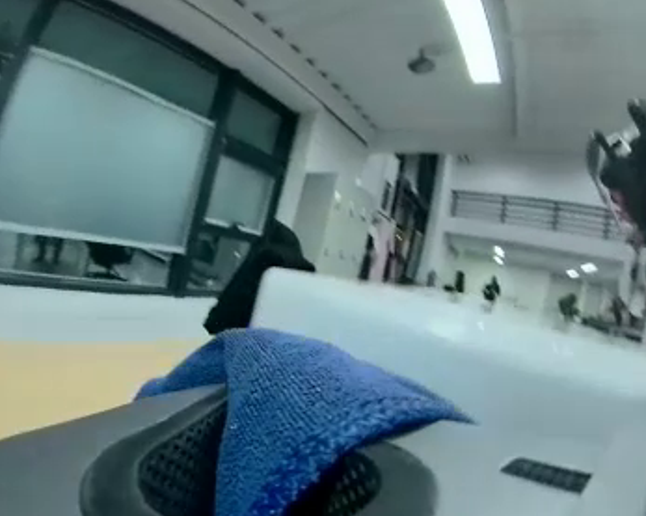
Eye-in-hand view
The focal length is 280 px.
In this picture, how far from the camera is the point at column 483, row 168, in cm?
835.6 cm
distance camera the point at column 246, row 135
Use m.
2.726 m
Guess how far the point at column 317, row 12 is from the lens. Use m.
1.849 m
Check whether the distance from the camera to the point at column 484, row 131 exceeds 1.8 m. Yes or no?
yes
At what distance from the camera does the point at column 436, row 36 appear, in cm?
192.7 cm
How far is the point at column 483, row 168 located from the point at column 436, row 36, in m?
7.644 m
